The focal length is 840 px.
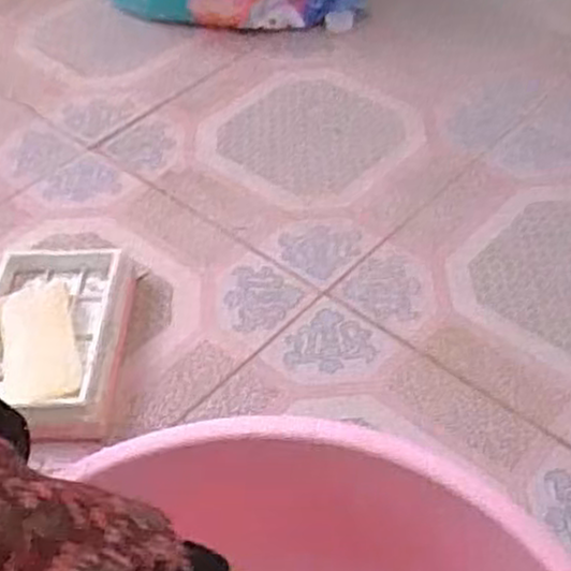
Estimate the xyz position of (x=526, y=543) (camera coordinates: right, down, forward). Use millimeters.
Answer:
(117, 125, 397)

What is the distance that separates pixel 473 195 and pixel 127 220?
1.025 ft

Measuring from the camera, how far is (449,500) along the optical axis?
41.4 centimetres

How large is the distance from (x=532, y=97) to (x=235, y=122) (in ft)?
0.976

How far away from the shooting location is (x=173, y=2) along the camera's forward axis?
91.8 cm

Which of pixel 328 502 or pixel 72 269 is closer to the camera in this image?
pixel 328 502

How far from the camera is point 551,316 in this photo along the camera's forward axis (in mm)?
645

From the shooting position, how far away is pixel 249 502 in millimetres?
456

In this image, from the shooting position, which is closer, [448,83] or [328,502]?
[328,502]

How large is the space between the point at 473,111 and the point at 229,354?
36.7 centimetres

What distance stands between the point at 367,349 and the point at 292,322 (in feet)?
0.210

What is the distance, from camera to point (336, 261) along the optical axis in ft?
2.294

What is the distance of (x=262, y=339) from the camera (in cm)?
65.5

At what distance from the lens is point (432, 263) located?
69.0 centimetres

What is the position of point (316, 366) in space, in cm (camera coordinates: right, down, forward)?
(2.3, 6.2, 63.3)

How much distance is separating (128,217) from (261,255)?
0.444 ft

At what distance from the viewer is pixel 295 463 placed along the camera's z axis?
0.441 metres

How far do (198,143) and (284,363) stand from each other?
28.6 centimetres

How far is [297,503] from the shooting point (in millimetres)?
450

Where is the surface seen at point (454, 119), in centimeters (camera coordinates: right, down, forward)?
(16.6, -16.2, 81.5)

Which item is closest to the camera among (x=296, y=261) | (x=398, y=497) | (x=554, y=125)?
(x=398, y=497)

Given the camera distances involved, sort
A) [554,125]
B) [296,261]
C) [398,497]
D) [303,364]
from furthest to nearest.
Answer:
[554,125] > [296,261] > [303,364] > [398,497]

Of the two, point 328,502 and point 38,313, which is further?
point 38,313
